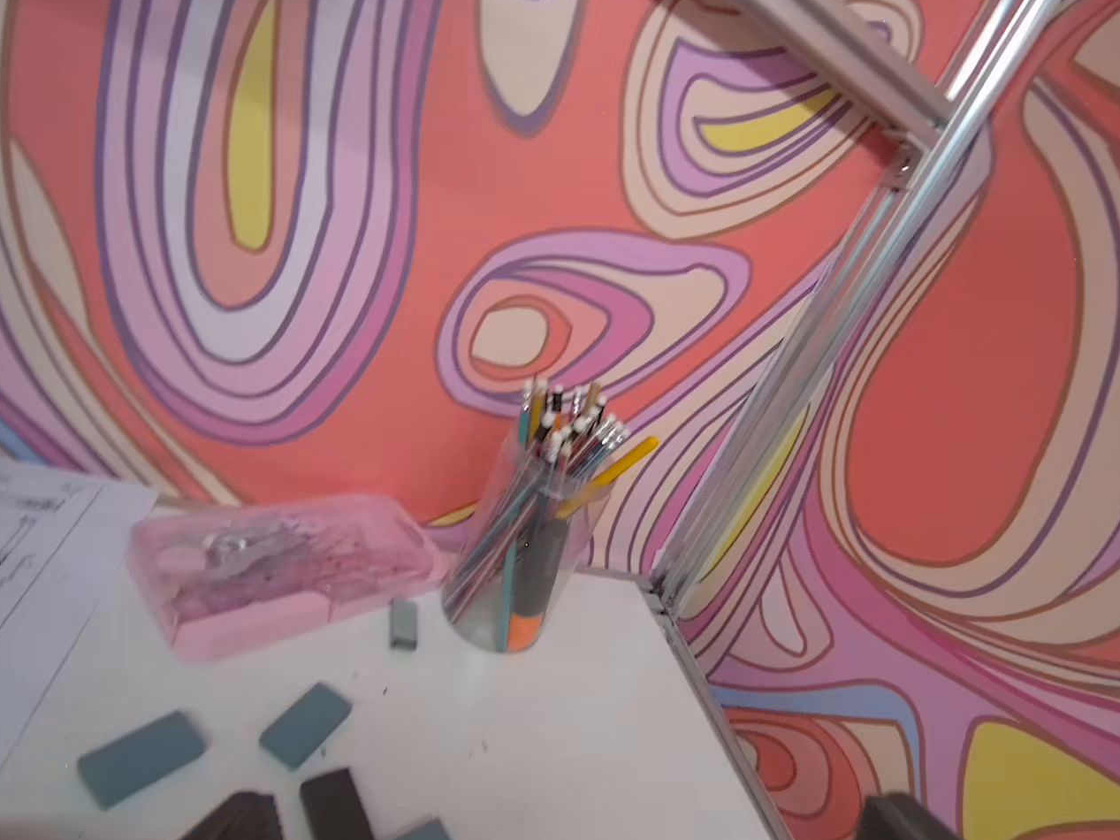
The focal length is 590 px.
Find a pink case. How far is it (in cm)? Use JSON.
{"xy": [284, 566], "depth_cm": 40.5}
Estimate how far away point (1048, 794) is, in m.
0.37
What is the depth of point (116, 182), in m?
0.37
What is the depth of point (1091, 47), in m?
0.42
